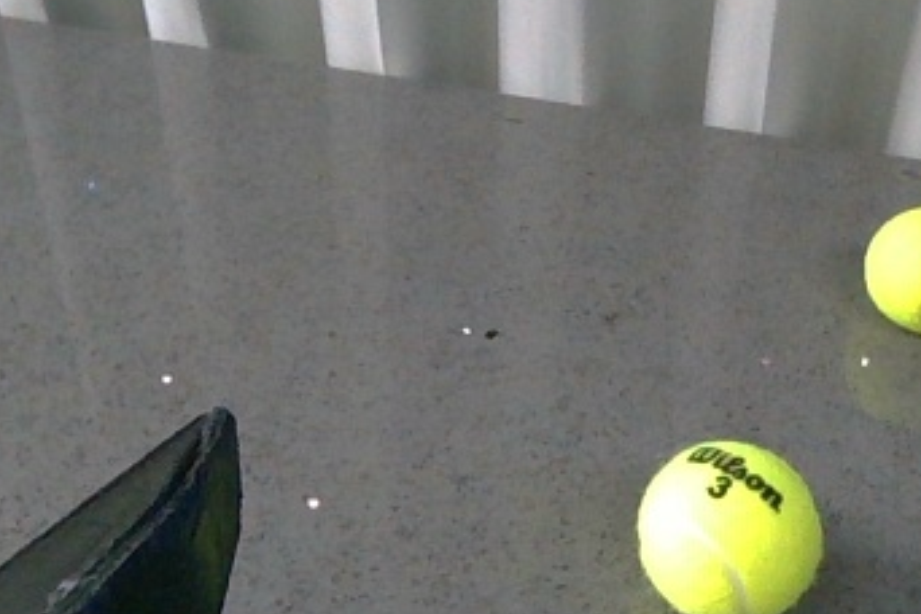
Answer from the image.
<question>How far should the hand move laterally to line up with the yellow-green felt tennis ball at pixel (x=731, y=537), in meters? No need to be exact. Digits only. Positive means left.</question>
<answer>-0.05</answer>
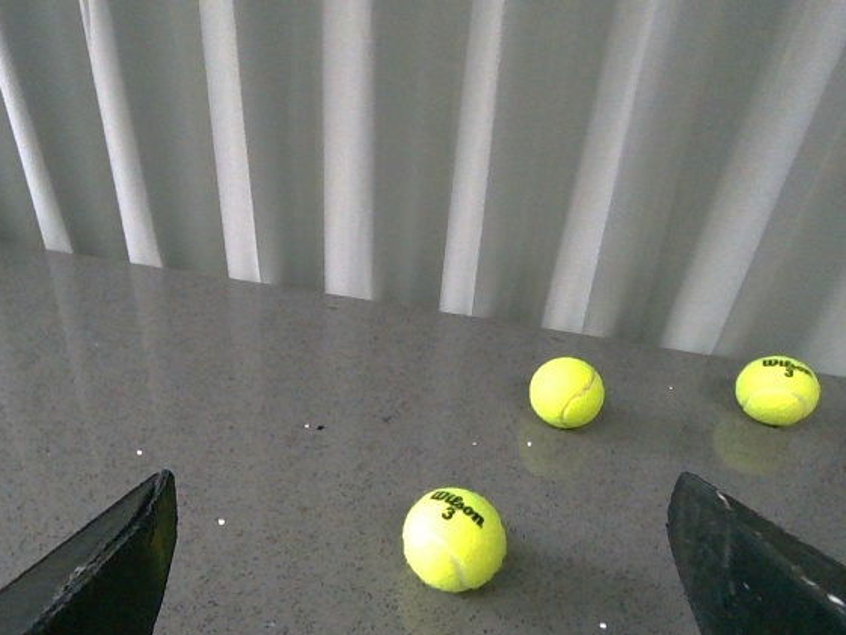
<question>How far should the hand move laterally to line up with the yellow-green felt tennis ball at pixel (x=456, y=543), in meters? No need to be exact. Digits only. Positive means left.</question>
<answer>-0.05</answer>
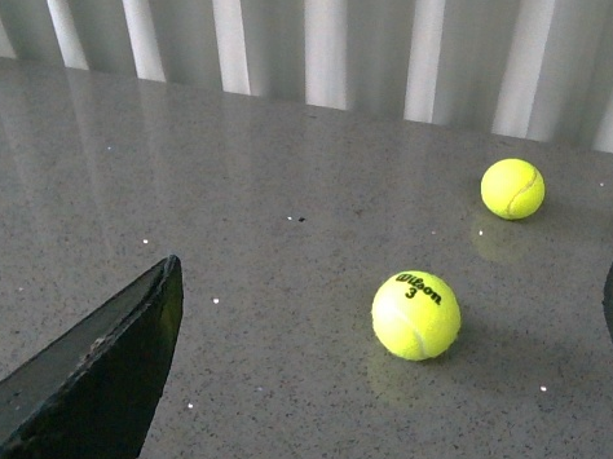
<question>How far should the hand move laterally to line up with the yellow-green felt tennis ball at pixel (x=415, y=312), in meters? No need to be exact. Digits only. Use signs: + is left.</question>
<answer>-0.05</answer>
